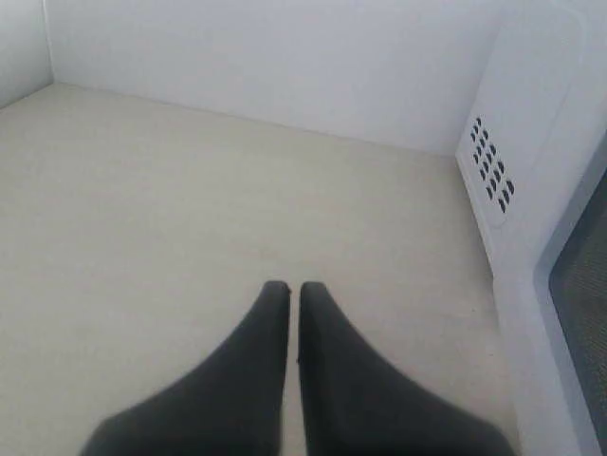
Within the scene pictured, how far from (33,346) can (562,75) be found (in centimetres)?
42.3

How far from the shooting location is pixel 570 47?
1.154ft

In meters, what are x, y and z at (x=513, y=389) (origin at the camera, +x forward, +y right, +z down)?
(0.330, 0.148, 0.128)

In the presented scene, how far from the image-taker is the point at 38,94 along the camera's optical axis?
2.157 ft

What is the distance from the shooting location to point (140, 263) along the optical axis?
394 mm

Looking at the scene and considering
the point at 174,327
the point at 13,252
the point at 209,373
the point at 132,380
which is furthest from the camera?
the point at 13,252

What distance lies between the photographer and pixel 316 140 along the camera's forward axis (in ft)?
2.120

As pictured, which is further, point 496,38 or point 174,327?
point 496,38

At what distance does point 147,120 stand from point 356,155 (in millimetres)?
284

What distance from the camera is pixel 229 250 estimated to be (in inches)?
16.66

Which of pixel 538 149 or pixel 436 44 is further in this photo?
pixel 436 44

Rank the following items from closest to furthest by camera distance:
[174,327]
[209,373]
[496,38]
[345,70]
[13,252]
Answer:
[209,373] < [174,327] < [13,252] < [496,38] < [345,70]

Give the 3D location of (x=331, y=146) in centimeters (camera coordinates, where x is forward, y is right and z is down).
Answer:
(63.5, 4.0, -8.2)

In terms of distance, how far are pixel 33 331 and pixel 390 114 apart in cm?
47.8

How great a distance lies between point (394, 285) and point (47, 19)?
1.932 ft

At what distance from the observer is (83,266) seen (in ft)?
1.258

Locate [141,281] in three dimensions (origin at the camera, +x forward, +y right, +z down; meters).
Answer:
(0.376, -0.128, 0.060)

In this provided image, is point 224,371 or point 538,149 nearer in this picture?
point 224,371

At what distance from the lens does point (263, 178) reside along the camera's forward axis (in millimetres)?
540

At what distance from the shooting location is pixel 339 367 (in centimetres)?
7.6

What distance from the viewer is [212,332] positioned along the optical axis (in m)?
0.342

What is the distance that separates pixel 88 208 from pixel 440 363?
1.123 feet

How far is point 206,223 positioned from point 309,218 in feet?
0.346
